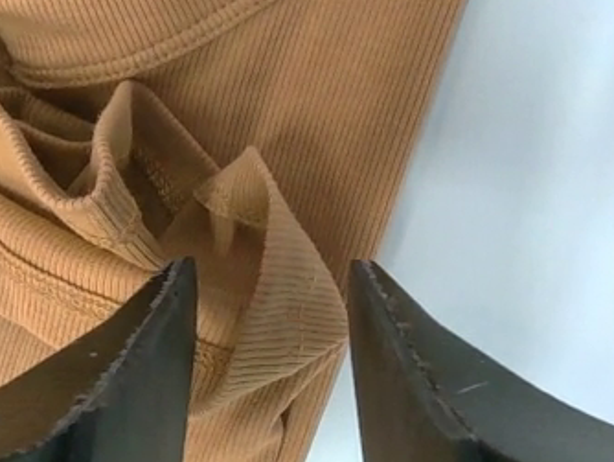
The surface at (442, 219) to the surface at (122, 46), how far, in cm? About 8.6 cm.
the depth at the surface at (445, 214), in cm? About 17.7 cm.
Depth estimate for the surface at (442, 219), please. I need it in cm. About 17.8 cm.
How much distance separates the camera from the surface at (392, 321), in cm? About 11.1 cm.
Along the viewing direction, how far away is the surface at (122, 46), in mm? About 162 mm.
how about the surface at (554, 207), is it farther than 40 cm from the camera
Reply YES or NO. NO.
